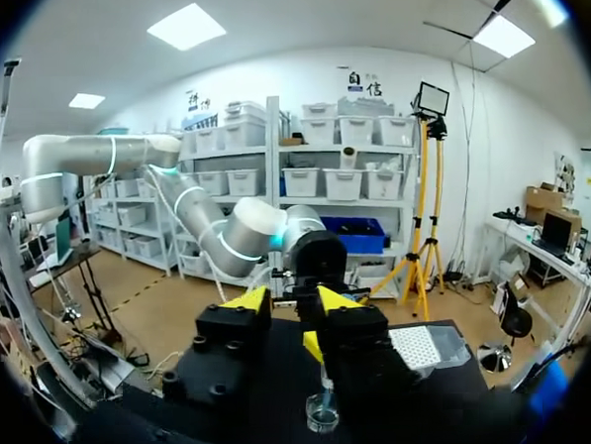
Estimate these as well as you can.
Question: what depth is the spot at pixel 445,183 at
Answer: The camera is 1.784 metres from the spot at pixel 445,183.

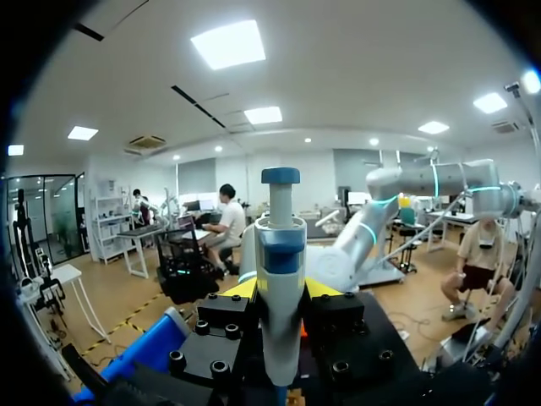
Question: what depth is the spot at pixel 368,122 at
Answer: The camera is 3.086 metres from the spot at pixel 368,122.

